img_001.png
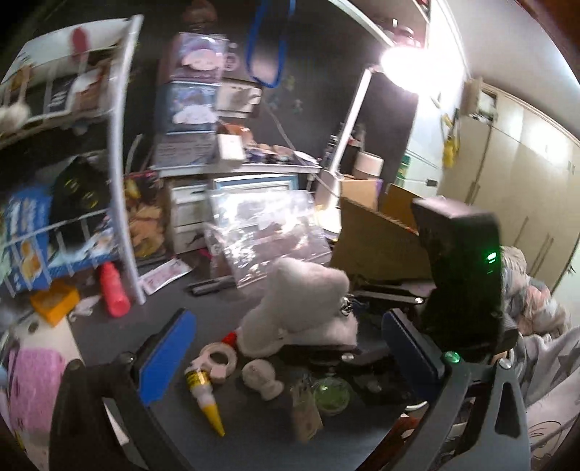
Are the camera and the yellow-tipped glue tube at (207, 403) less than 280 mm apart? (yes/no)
Yes.
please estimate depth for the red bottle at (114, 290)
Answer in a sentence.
The red bottle at (114, 290) has a depth from the camera of 222 mm.
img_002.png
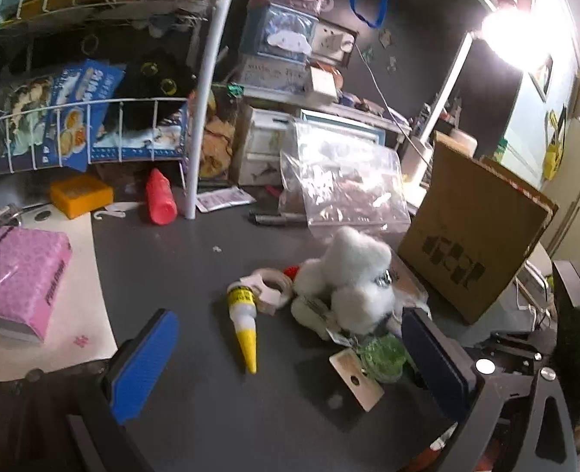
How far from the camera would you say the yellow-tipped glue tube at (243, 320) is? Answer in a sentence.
Along the camera's viewing axis, the yellow-tipped glue tube at (243, 320) is 191 mm out.
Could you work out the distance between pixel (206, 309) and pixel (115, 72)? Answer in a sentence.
Measured point to point, pixel (206, 309) and pixel (115, 72) are 251 mm apart.
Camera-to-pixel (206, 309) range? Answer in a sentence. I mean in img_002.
The scene depth at pixel (206, 309) is 209 mm.
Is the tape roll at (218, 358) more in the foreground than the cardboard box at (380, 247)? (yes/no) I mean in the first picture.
Yes.
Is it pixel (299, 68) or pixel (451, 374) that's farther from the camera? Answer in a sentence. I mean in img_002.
Given pixel (299, 68) and pixel (451, 374), the farther one from the lens is pixel (299, 68).
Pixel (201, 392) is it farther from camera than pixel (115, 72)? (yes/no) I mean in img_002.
No.
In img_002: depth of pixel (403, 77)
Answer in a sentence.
From where the picture was taken, pixel (403, 77) is about 565 mm away.
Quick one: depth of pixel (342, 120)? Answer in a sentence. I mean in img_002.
Pixel (342, 120) lies at roughly 395 mm from the camera.
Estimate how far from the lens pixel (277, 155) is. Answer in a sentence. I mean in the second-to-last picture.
From the lens, pixel (277, 155) is about 421 mm away.
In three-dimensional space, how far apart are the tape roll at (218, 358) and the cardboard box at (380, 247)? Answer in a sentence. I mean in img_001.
The direct distance between the tape roll at (218, 358) and the cardboard box at (380, 247) works out to 233 mm.
